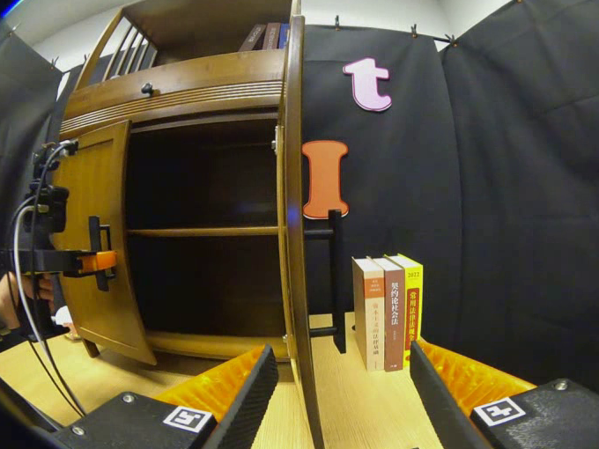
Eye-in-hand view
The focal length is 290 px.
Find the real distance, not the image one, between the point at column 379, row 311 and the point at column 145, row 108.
67.5 cm
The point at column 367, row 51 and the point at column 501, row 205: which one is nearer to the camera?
The point at column 501, row 205
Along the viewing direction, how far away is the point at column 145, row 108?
47.4 cm
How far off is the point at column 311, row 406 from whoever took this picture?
19.5 cm
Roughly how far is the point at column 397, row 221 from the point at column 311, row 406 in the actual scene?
90.8 cm
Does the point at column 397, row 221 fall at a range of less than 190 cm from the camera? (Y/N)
Y
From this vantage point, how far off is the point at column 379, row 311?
54.0 cm
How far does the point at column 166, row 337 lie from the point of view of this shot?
53.4 cm
